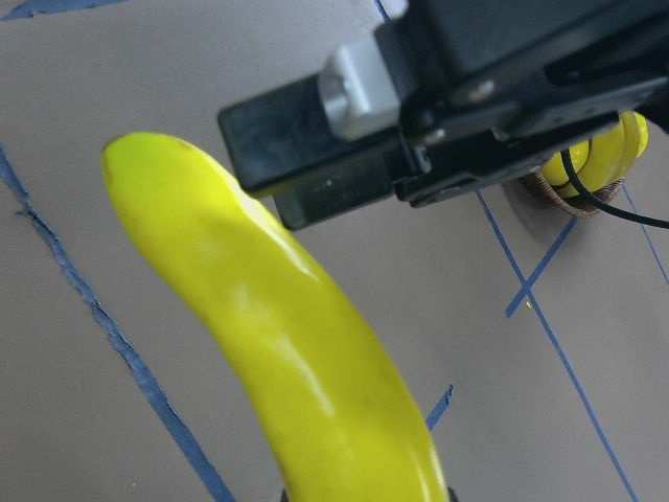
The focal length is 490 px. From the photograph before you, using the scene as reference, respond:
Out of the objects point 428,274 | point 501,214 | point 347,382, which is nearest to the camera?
point 347,382

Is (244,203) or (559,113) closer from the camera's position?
(559,113)

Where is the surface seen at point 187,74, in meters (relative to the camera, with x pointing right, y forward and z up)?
(-0.104, 0.343, 0.126)

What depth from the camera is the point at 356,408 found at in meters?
0.121

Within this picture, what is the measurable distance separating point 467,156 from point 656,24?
6.5cm

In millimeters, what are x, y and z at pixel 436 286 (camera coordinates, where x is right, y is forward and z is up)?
(95, 455, -30)

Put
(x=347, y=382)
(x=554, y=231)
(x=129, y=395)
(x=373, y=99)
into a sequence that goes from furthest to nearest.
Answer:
(x=554, y=231), (x=129, y=395), (x=347, y=382), (x=373, y=99)

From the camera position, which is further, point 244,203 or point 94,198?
point 94,198

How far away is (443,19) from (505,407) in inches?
18.04

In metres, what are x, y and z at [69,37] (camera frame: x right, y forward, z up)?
(-0.163, 0.297, 0.133)

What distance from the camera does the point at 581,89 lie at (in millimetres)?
105

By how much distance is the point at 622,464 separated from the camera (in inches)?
23.29

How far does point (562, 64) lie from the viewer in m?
0.105

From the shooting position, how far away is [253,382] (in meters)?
0.127

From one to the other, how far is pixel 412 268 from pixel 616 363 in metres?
0.388

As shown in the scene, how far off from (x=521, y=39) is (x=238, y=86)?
31.3 cm

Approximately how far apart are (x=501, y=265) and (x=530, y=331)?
0.080 metres

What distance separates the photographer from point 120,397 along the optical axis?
0.268 m

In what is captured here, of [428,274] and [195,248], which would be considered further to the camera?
[428,274]

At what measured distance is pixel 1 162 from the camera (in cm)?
25.9

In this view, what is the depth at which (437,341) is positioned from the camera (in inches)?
17.24

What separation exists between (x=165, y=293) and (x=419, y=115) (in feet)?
0.774

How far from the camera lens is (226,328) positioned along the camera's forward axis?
5.09 inches
